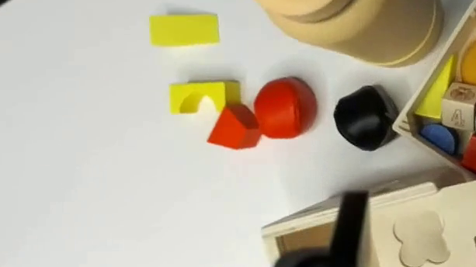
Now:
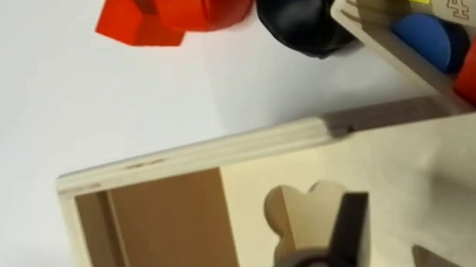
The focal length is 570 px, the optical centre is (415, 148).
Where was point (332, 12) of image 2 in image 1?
[393, 127]
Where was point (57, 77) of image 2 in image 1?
[145, 173]
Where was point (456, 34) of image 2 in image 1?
[455, 134]
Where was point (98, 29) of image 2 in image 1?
[209, 140]
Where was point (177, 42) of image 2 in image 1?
[256, 144]
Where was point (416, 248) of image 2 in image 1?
out of view
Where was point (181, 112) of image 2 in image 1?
[256, 191]
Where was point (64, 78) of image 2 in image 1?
[152, 174]
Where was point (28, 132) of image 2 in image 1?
[113, 216]
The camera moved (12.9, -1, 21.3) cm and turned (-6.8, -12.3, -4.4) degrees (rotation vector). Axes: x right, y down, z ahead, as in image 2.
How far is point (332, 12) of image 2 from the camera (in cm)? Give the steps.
Same point in image 1: (393, 127)
Lens distortion: small
Without the rotation = (393, 127) rotated by (6.8, 12.3, 4.4) degrees = (521, 61)
Disparity in x = 521 − 332 = 189 px
Pixels from centre = 521 − 415 = 106 px
Depth = (focal length × move right − pixels from centre × move ahead) / disparity = (570 × 12.9 − 106 × 21.3) / 189 = (7353 − 2257.8) / 189 = 5095.2 / 189 = 27.0 cm
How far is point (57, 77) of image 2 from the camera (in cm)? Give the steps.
Same point in image 1: (145, 173)
Lens distortion: small
Without the rotation = (145, 173) rotated by (6.8, 12.3, 4.4) degrees = (284, 91)
Disparity in x = 284 − 57 = 227 px
Pixels from centre = 284 − 415 = -131 px
Depth = (focal length × move right − pixels from centre × move ahead) / disparity = (570 × 12.9 − (-131) × 21.3) / 227 = (7353 − (-2790.3)) / 227 = 10143.3 / 227 = 44.7 cm
